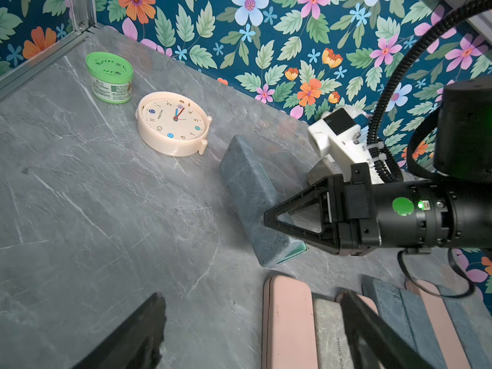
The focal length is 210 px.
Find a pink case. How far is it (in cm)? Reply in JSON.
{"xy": [289, 351], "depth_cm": 25.6}
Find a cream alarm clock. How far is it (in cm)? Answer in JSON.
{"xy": [173, 122], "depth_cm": 38.3}
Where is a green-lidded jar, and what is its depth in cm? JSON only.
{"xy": [110, 68], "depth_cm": 35.6}
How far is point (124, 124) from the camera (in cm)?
36.9
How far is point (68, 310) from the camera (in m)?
0.216
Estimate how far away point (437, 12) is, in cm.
48.4
